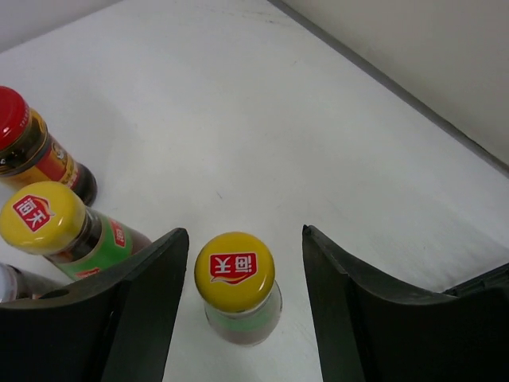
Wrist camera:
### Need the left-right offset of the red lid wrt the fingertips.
left 17.9 cm

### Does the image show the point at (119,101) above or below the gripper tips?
above

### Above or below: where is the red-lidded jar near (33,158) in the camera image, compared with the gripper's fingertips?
above

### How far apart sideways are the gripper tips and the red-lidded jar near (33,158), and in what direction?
left 17.8 cm

